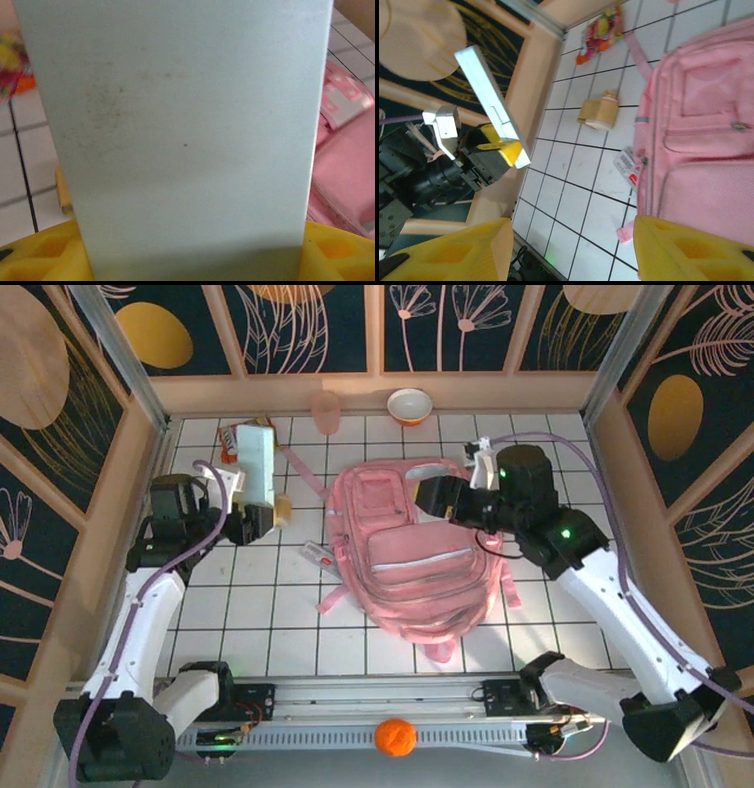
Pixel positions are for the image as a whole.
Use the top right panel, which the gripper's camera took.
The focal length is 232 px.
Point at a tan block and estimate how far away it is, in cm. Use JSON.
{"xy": [598, 113], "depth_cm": 50.2}
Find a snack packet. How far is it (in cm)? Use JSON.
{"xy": [601, 32], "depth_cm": 60.4}
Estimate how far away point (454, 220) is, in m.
0.722
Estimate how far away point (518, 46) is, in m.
0.797
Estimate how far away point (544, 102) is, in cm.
79.6
